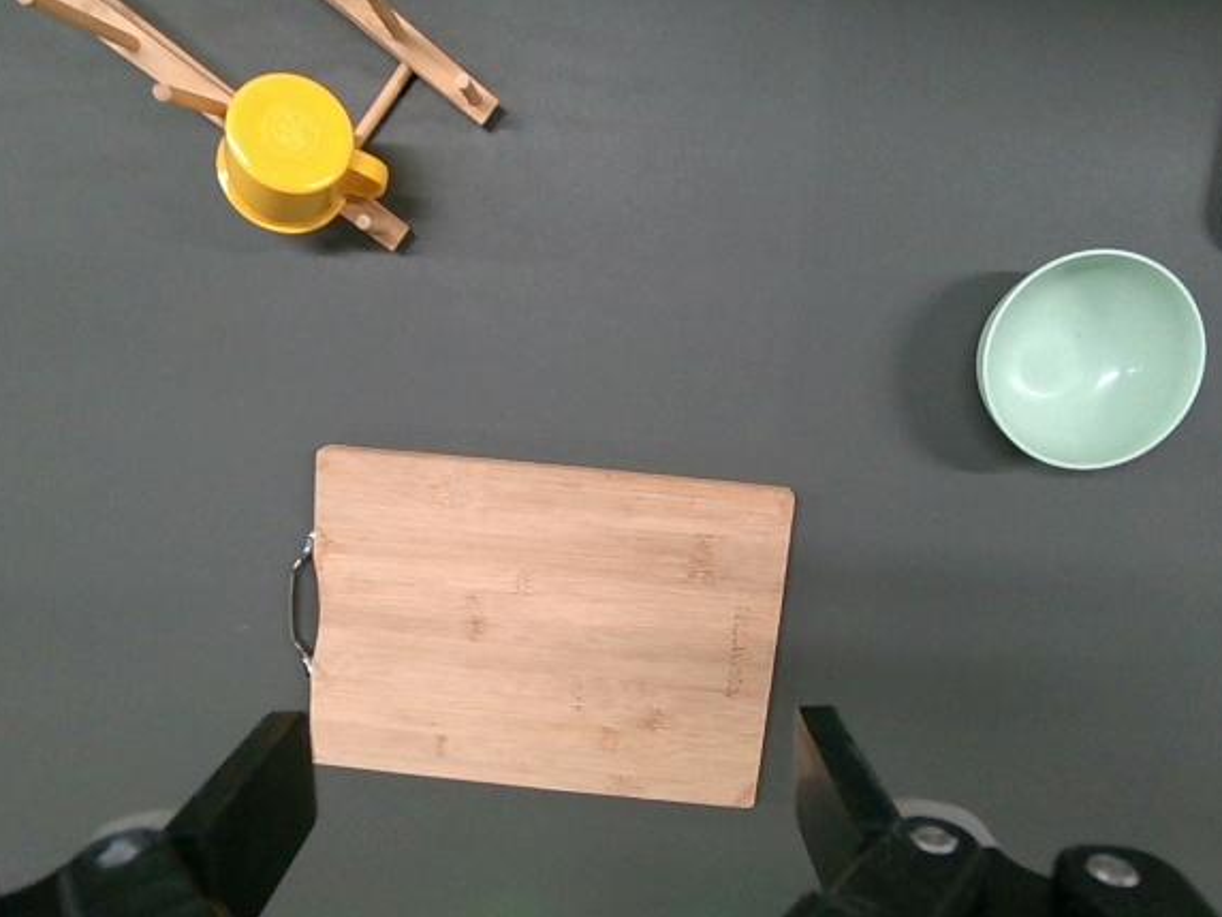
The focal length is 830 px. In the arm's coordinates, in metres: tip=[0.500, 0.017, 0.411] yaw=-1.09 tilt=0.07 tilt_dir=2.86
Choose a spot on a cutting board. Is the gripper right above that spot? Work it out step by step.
Cutting board: at (552, 627)
Where the gripper would land: (622, 456)
Error right in the image: about -0.052 m
Error up in the image: about -0.119 m
Image right, in the arm's axes = (cos(yaw), sin(yaw)) = (cos(-1.09), sin(-1.09)) = (0.462, -0.887)
Image up, in the arm's axes = (-sin(yaw), cos(yaw)) = (0.887, 0.462)
Move = error right * image right + error up * image up = -0.052 * (0.462, -0.887) + (-0.119) * (0.887, 0.462) = (-0.130, -0.009) m
Target = tip + move = (0.500, 0.017) + (-0.130, -0.009) = (0.370, 0.008) m
Distance to move = sqrt((-0.130)^2 + (-0.009)^2) = 0.130 m
Lined up (within 0.02 m)? 0.130 >= 0.02, so no
